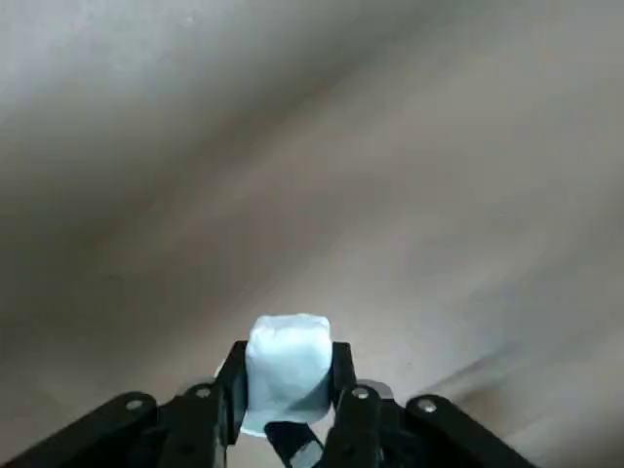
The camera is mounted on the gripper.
camera proximity the modeling clay sample near x=288, y=366 vs the point at x=100, y=242:
the modeling clay sample near x=288, y=366
spatial distance the modeling clay sample near x=288, y=366 to the point at x=315, y=418:
0.022 meters
farther of the point at x=315, y=418 and the point at x=171, y=253:
the point at x=171, y=253
farther target (the point at x=472, y=53, the point at x=38, y=382):
the point at x=38, y=382
the point at x=171, y=253 distance from the point at x=472, y=53:
0.345 meters
measured depth of the point at x=261, y=109:
0.346 meters
